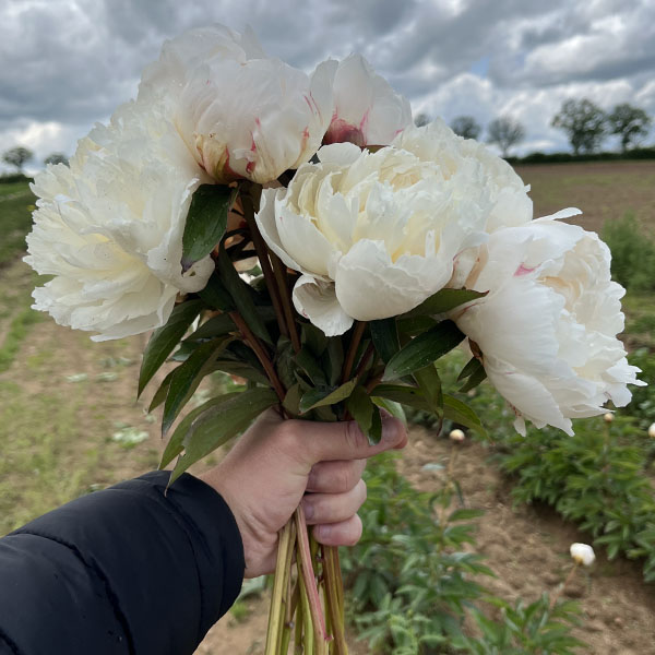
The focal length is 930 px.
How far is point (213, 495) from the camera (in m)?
0.72
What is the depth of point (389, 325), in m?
0.56
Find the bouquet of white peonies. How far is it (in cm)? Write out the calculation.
Pixel: (318, 270)
Edge pixels: (56, 165), (628, 396)
Apparent size = √((628 − 56)² + (396 − 165)²) = 617 px
Actual size ≈ 36.5 cm
Distance = focal length × actual size ÷ apparent size = 930 × 36.5 ÷ 617 = 55.0 cm
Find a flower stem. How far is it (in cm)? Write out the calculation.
Pixel: (263, 255)
Edge pixels: (248, 189), (284, 335)
Apparent size = √((284 − 248)² + (335 − 189)²) = 150 px
Actual size ≈ 9.7 cm
Distance = focal length × actual size ÷ apparent size = 930 × 9.7 ÷ 150 = 60.1 cm
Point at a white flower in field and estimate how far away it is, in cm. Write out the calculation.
Pixel: (117, 227)
Edge pixels: (95, 338), (145, 105)
Apparent size = √((145 − 95)² + (338 − 105)²) = 238 px
Actual size ≈ 14.1 cm
Distance = focal length × actual size ÷ apparent size = 930 × 14.1 ÷ 238 = 55.1 cm
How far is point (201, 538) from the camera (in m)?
0.70
